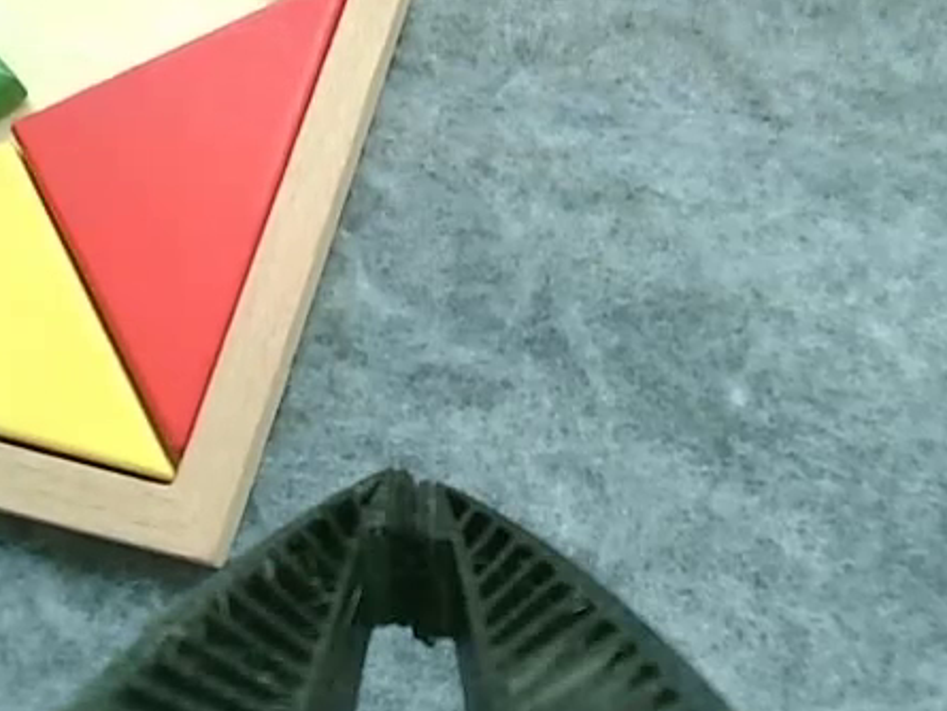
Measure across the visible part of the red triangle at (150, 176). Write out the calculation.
Physical size ≈ 4.6 cm
Edge pixels: (16, 128), (265, 217)
Size in pixels = √((265 - 16)² + (217 - 128)²) = 264 px
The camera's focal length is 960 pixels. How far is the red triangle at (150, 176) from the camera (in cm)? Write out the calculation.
Depth = focal length × physical size / size in pixels = 960 × 4.6 / 264 = 16.7 cm
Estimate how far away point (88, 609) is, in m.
0.149
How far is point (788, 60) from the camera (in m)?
0.190
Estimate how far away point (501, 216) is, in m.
0.175
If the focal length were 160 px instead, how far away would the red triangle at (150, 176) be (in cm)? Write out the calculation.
Depth = focal length × physical size / size in pixels = 160 × 4.6 / 264 = 2.8 cm
